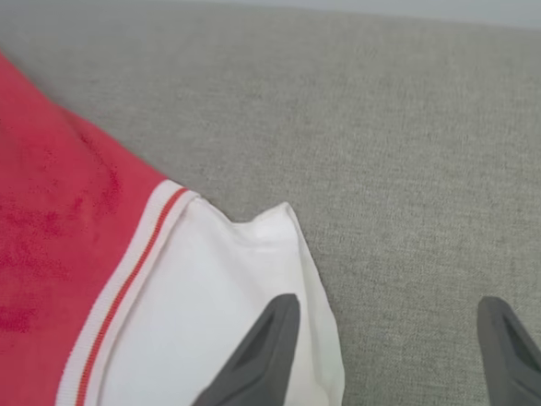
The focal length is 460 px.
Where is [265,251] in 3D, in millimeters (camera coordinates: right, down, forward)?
(-1, 21, 206)

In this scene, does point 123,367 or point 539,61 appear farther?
point 539,61

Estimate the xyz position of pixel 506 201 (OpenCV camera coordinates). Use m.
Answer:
(0.115, -0.001, 0.207)

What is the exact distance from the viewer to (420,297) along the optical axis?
0.186 metres

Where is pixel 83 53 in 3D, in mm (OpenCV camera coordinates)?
(-118, -97, 337)

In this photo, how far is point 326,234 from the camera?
21.2 centimetres

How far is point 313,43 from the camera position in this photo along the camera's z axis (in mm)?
312

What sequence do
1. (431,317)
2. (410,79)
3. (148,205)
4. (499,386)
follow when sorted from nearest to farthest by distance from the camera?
(499,386), (431,317), (148,205), (410,79)

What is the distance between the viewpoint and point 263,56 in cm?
30.6

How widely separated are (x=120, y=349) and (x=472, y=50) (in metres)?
0.267

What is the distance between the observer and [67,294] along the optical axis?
0.698 feet

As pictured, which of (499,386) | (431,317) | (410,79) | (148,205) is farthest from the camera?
(410,79)

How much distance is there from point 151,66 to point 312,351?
0.215 metres

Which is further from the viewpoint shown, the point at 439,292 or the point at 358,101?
the point at 358,101

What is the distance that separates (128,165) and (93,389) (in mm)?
103

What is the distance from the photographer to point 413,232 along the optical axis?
20.5cm

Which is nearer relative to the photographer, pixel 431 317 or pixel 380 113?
pixel 431 317

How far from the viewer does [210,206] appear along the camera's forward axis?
223 millimetres

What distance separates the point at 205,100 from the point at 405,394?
196mm

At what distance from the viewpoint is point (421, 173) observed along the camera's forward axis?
22.5 cm

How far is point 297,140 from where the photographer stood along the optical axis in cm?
25.2

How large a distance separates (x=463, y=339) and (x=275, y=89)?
17.9 centimetres
